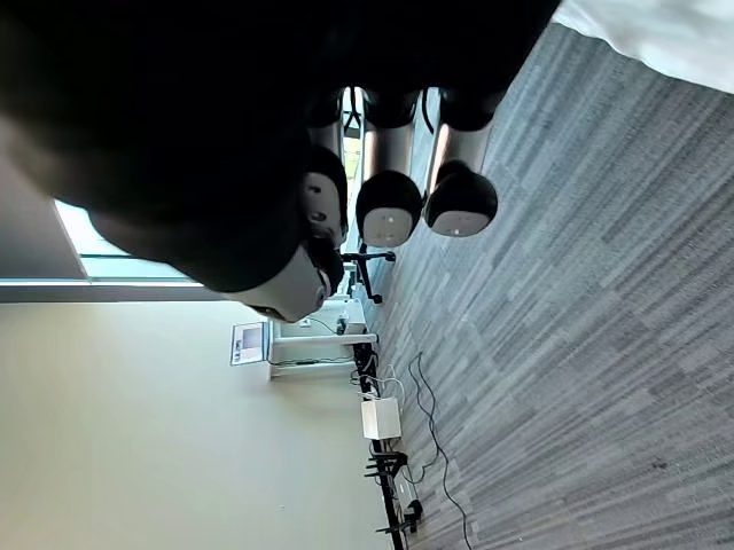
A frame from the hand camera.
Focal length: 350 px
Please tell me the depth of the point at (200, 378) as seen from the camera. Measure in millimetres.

approximately 2274 millimetres

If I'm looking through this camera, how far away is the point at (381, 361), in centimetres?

approximately 220.4 centimetres

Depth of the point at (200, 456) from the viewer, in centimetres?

approximately 204.6 centimetres

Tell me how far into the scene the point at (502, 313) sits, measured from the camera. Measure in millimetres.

approximately 1099 millimetres

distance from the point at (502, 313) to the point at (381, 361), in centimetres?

approximately 121.2 centimetres

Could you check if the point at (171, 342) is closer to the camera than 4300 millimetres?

yes

